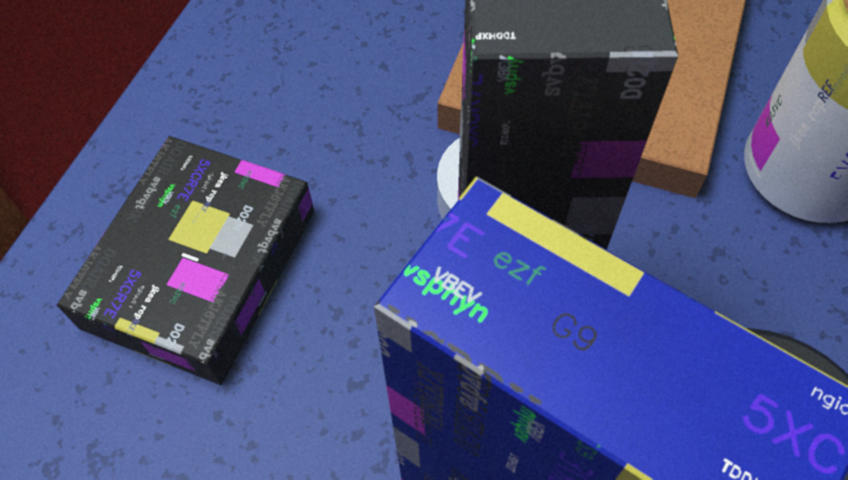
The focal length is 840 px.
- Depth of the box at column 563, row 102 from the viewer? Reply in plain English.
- The box at column 563, row 102 sits 19.3cm from the camera.
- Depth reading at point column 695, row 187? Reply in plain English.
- The scene depth at point column 695, row 187 is 37.6cm.
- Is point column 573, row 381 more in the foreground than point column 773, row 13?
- yes
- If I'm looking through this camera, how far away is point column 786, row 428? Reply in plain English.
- The camera sees point column 786, row 428 at a depth of 15.6cm.
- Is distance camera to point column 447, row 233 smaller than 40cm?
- yes
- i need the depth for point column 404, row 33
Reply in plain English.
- The distance from the camera to point column 404, row 33 comes out to 43.5cm.
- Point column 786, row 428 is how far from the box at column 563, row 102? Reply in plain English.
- From the box at column 563, row 102 to point column 786, row 428 it is 8.4cm.
